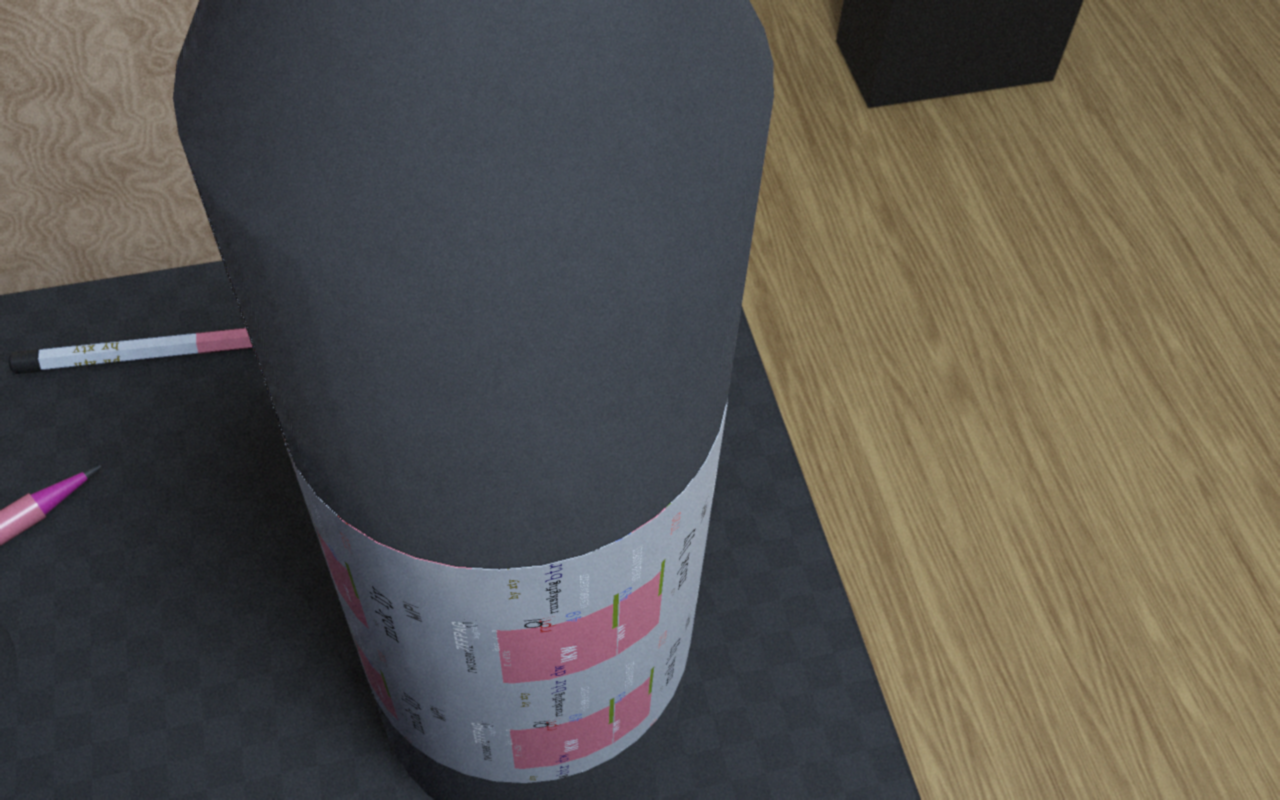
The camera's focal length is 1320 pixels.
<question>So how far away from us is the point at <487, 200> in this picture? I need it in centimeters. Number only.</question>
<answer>16.5</answer>
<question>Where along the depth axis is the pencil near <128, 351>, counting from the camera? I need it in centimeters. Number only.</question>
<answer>44.1</answer>
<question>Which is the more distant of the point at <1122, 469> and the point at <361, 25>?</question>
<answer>point at <1122, 469></answer>
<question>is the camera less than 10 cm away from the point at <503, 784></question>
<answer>no</answer>
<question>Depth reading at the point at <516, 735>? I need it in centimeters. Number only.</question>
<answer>30.2</answer>
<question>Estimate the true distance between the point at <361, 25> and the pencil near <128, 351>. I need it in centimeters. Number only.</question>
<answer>31.8</answer>
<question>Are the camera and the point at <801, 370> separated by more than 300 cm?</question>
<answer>no</answer>
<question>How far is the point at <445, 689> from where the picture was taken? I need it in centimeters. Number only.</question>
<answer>28.5</answer>
